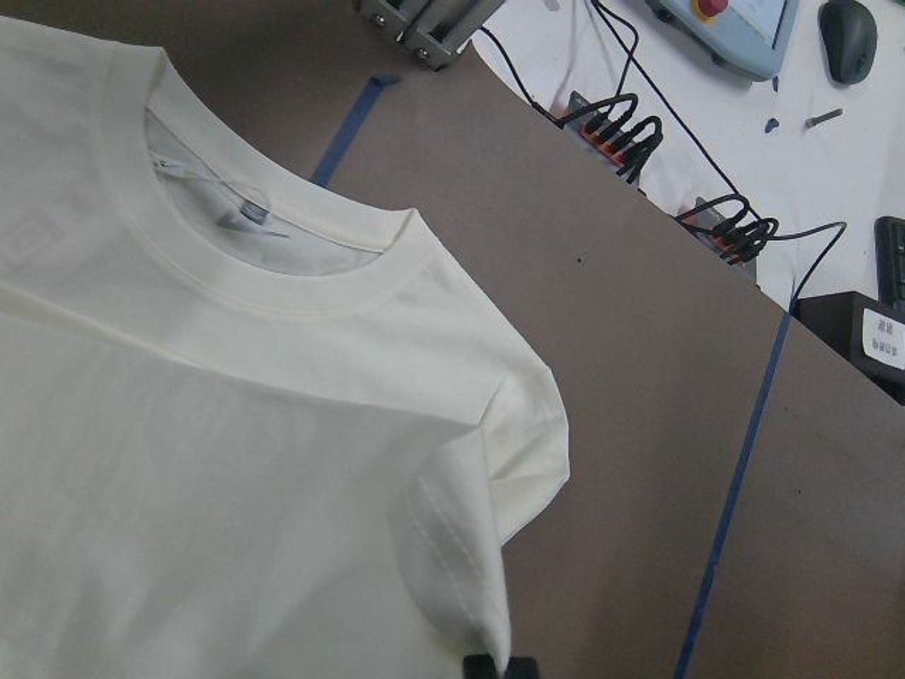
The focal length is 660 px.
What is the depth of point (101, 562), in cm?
28.4
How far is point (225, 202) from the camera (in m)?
0.360
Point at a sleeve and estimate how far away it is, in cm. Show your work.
Pixel: (523, 423)
Endpoints: (516, 377), (537, 512)
Apparent size = √((537 − 516)² + (512 − 377)²) = 137 px
Real size ≈ 8.9 cm
Depth = focal length × real size ÷ apparent size = 660 × 8.9 ÷ 137 = 42.9 cm
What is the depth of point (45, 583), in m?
0.277
